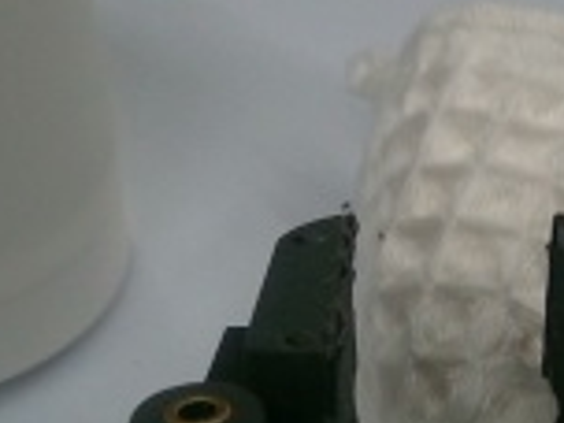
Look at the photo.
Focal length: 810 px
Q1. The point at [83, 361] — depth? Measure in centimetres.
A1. 18.6 centimetres

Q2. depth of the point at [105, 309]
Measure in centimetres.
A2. 19.6 centimetres

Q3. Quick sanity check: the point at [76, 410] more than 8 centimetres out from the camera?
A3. yes

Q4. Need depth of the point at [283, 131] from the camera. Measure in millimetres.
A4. 238 millimetres

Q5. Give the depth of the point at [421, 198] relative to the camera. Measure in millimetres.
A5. 125 millimetres

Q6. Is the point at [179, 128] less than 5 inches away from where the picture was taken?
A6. no

